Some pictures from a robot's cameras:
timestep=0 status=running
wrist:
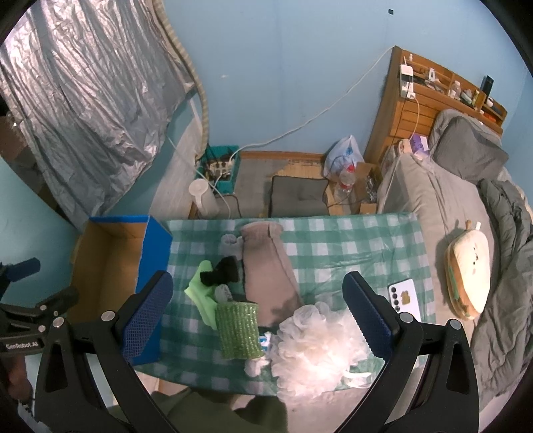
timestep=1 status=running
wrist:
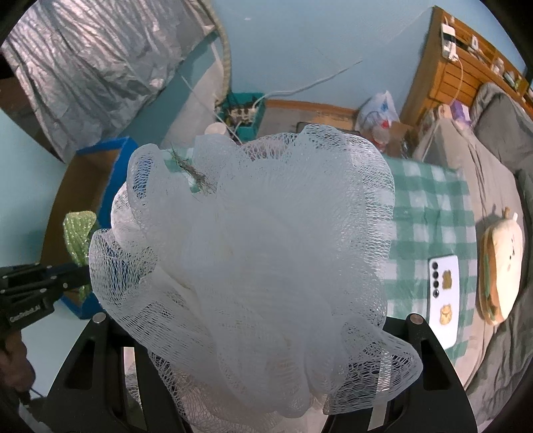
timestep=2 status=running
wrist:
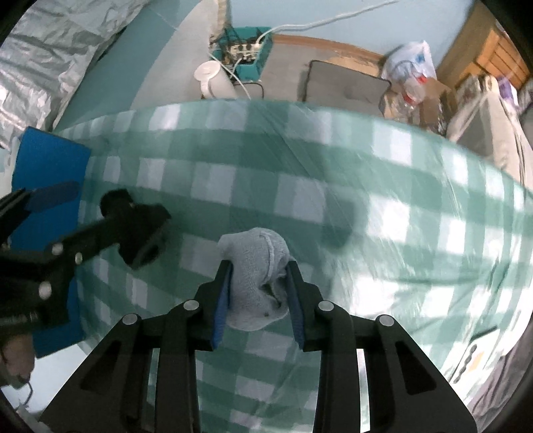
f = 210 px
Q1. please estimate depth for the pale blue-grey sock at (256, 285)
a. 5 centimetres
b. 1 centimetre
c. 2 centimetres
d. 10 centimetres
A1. d

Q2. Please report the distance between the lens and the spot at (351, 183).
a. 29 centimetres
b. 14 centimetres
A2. b

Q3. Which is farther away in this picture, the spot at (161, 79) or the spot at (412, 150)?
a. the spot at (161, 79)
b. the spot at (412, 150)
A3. a

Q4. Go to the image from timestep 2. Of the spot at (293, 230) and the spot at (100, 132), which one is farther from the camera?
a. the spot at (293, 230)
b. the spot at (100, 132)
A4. b

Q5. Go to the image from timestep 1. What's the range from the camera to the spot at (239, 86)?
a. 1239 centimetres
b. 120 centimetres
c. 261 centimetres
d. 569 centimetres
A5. b

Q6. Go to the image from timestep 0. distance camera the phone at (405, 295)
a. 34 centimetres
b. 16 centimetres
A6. a

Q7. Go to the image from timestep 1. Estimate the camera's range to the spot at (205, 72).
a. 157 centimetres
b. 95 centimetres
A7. b

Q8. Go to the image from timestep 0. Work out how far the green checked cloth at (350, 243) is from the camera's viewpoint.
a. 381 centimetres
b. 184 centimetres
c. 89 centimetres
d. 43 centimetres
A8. d

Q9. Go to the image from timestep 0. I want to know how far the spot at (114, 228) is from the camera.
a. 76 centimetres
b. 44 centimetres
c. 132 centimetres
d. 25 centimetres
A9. b

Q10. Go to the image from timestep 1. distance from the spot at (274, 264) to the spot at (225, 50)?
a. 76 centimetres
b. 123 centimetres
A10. b

